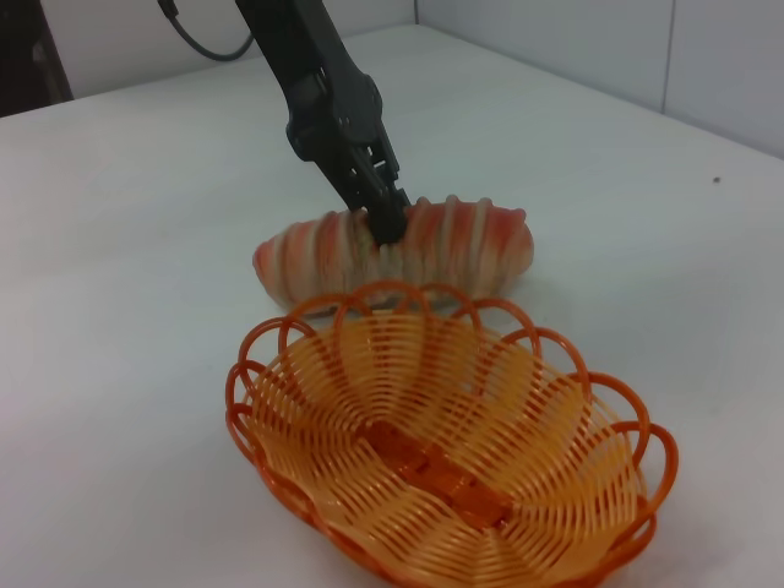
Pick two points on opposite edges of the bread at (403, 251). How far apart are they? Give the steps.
Physical size ≈ 14.5 cm
Endpoints: (252, 261), (532, 243)
Size in the image = sqrt((532 - 252)^2 + (261 - 243)^2) = 281 px
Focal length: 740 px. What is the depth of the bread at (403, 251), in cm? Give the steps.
Distance = focal length * physical size / size in the image = 740 * 14.5 / 281 = 38.2 cm
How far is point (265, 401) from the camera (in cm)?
30.9
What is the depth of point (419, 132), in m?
0.62
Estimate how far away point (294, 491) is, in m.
0.26
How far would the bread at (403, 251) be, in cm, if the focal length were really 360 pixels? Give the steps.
Distance = focal length * physical size / size in the image = 360 * 14.5 / 281 = 18.6 cm
